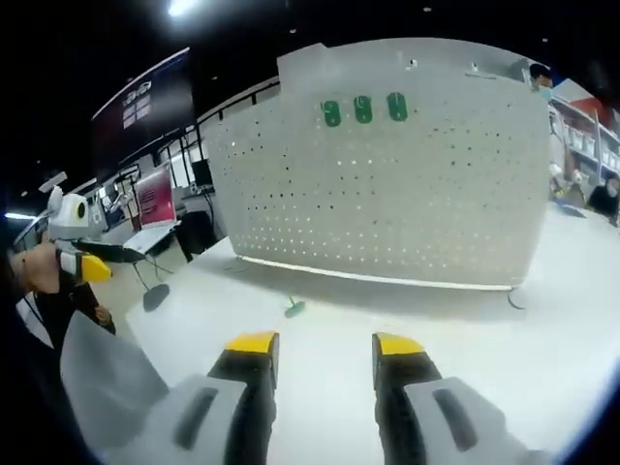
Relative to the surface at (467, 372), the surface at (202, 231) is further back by 223.9cm.
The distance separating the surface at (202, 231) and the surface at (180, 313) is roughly 243.1cm.
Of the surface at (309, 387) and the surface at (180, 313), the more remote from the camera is the surface at (180, 313).
